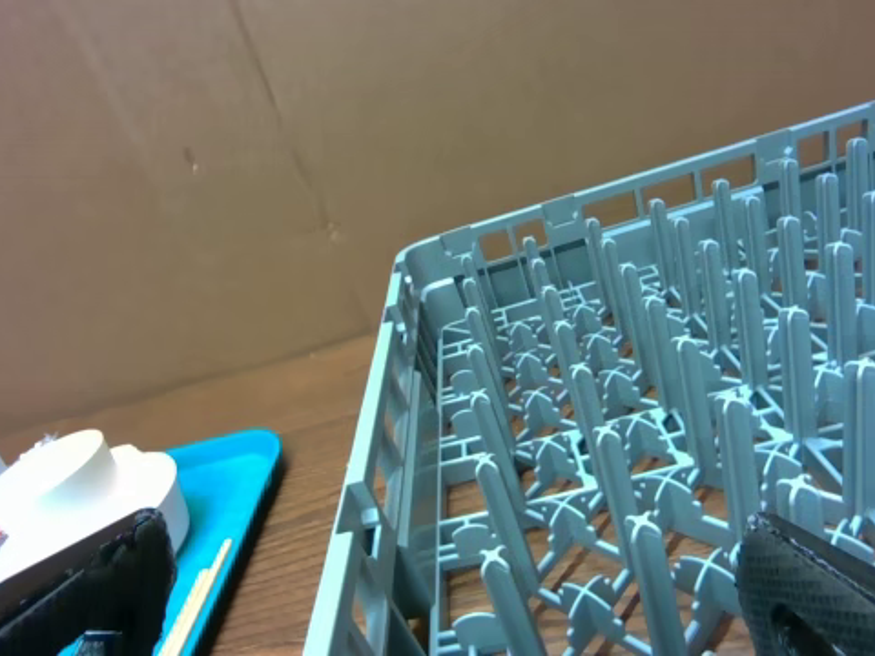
In this image, the rack at pixel (697, 438) sits on the gripper's right.
Only counting the approach direction, the rack at pixel (697, 438) is forward of the fingertip plane by 7.3 inches.
